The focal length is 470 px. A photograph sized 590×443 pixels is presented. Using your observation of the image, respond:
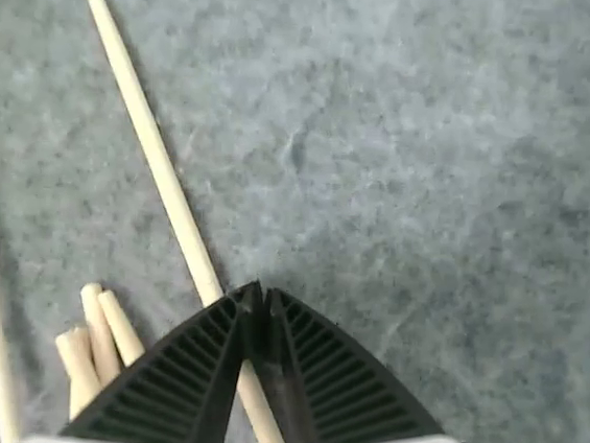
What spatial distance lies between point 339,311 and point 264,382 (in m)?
0.033

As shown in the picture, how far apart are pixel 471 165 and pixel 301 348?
88mm

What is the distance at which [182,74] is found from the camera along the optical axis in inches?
6.77

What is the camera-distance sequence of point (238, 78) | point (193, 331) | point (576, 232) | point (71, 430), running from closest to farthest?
1. point (71, 430)
2. point (193, 331)
3. point (576, 232)
4. point (238, 78)

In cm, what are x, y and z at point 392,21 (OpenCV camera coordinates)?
(3.3, -6.9, 16.3)

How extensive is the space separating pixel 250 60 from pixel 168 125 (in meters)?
0.038

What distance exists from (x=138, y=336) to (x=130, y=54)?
103 mm

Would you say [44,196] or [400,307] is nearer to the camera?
[400,307]

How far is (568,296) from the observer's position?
0.143 meters

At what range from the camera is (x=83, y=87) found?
0.574ft

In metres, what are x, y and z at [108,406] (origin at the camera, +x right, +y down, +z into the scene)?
(-0.034, 0.033, 0.085)

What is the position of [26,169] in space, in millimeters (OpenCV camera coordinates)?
(-100, -19, 176)

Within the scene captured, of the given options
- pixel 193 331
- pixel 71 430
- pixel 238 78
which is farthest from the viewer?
pixel 238 78

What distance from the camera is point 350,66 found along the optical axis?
16.4cm

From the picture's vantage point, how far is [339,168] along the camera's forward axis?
0.159m

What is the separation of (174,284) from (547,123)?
13.2cm

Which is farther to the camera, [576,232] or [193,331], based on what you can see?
[576,232]

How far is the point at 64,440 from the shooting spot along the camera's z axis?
7.5cm

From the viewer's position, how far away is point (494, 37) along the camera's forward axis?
0.514 feet

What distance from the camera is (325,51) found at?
0.165m

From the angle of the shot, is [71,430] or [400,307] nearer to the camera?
[71,430]

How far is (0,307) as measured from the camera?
0.170 meters

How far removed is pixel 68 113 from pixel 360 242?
11.7 cm
